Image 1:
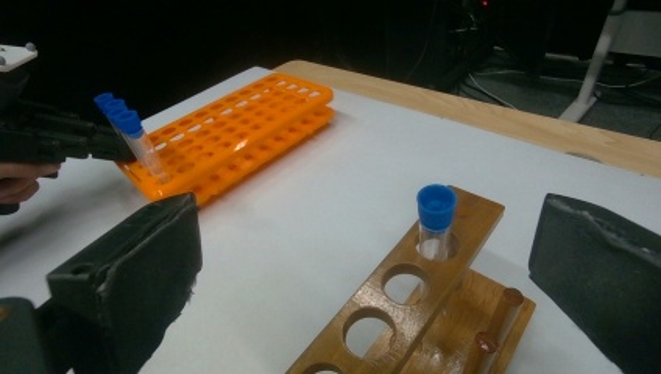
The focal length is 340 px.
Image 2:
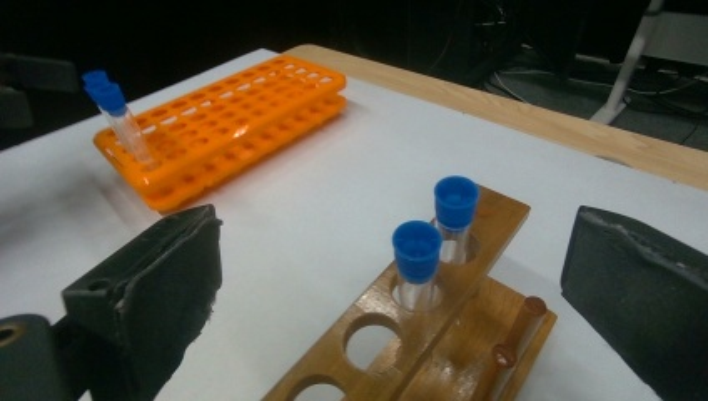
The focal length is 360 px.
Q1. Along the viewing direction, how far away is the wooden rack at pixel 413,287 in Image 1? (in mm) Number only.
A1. 253

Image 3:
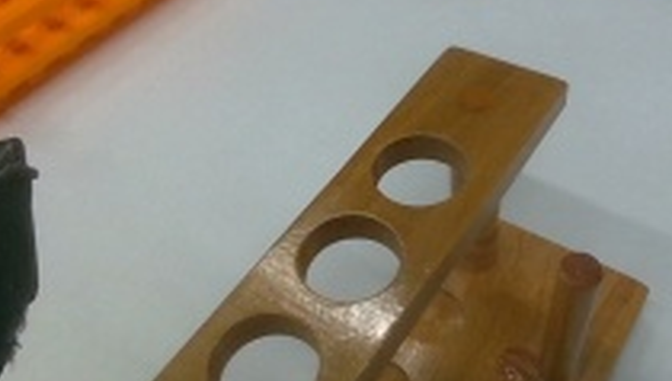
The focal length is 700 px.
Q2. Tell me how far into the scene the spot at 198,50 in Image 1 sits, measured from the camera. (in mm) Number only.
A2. 1155

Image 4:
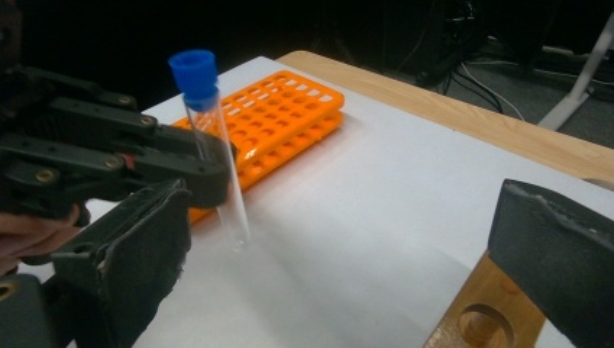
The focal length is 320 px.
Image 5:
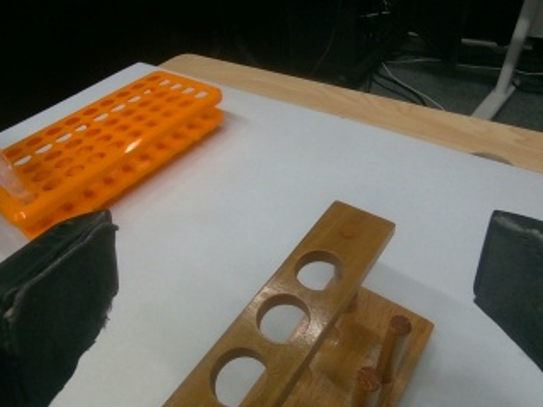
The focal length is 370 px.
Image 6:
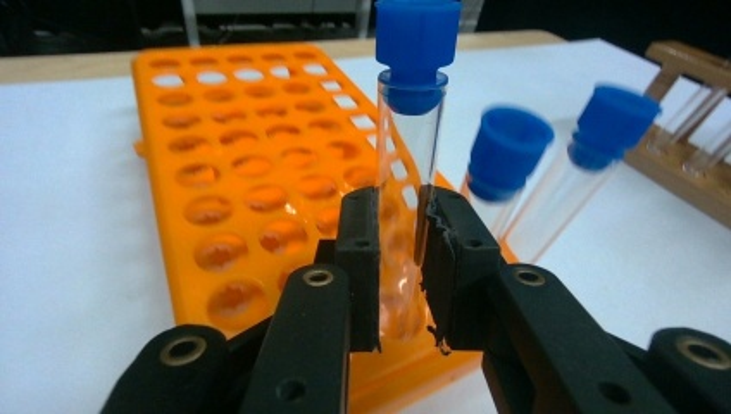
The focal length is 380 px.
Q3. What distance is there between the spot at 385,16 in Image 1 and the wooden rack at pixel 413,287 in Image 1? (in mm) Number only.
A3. 1439

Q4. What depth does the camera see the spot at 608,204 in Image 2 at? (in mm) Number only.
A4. 292

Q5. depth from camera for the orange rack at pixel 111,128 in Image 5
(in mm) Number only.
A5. 373

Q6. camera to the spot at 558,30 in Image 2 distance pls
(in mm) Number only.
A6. 1520

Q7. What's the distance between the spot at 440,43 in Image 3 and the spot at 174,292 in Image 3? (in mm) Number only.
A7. 171

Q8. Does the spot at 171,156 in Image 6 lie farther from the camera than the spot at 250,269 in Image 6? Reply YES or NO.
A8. YES.

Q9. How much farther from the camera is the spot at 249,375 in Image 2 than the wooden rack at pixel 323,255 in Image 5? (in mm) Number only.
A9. 34

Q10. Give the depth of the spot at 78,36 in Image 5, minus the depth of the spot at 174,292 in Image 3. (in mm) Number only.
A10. 824

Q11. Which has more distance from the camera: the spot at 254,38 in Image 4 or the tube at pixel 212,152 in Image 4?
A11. spot at 254,38 in Image 4

